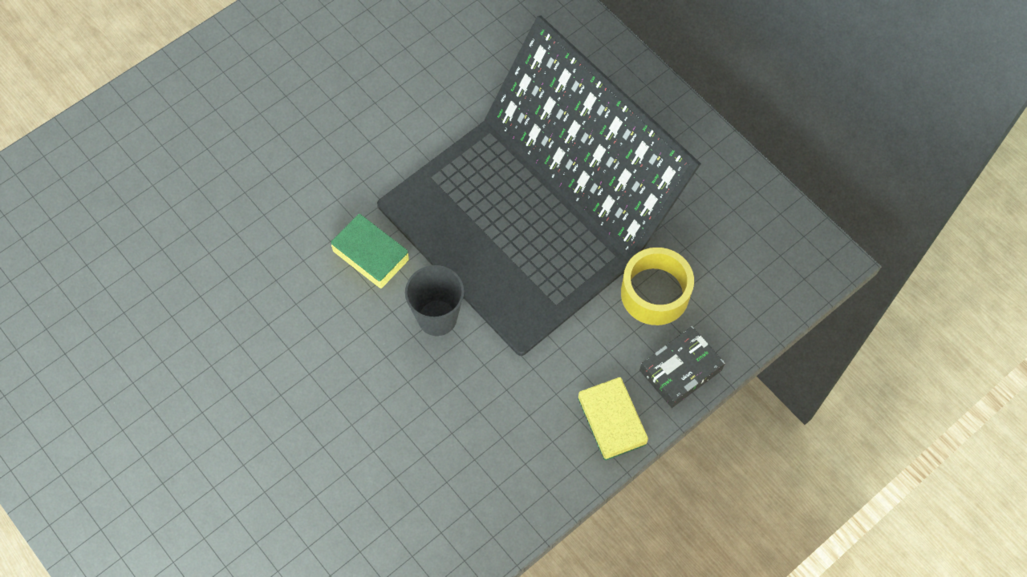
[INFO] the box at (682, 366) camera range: 169 centimeters
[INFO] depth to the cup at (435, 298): 175 centimeters
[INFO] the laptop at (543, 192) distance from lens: 182 centimeters
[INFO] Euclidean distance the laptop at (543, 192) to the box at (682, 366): 32 centimeters
